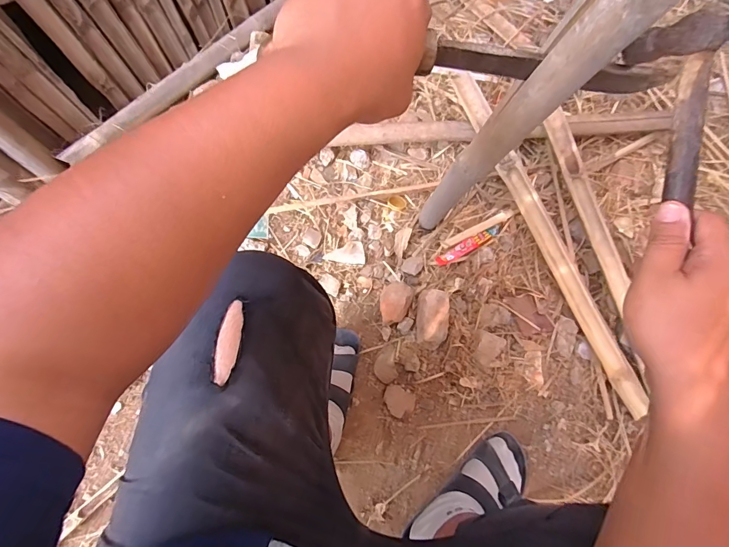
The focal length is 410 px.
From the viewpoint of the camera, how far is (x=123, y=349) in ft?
0.66

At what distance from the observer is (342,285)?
2.754 ft

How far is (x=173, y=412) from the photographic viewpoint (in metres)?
0.38

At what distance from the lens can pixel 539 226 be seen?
31.75 inches

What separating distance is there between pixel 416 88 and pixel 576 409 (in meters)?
0.77

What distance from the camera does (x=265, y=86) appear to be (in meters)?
0.22

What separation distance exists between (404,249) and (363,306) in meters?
0.15

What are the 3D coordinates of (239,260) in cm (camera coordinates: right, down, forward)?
(-12.4, -1.3, 40.4)

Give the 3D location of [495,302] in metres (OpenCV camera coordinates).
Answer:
(0.259, 0.057, 0.807)

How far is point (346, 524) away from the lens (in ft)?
1.36

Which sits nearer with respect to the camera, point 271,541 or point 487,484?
point 271,541

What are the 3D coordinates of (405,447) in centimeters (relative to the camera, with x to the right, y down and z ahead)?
(7.7, 32.5, 76.5)

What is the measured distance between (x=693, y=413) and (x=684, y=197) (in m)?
0.15

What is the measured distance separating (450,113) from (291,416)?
2.573 ft

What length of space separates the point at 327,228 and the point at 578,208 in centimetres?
51.2

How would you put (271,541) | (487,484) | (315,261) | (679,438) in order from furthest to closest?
(315,261) → (487,484) → (271,541) → (679,438)

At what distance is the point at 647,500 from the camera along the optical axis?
0.27 m

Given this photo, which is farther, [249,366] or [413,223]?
[413,223]

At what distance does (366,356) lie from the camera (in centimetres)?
80.9

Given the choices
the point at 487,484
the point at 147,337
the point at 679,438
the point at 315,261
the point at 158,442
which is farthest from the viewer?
the point at 315,261

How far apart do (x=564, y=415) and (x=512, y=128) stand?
0.61m

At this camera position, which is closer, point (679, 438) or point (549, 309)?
point (679, 438)

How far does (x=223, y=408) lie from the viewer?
0.38 meters
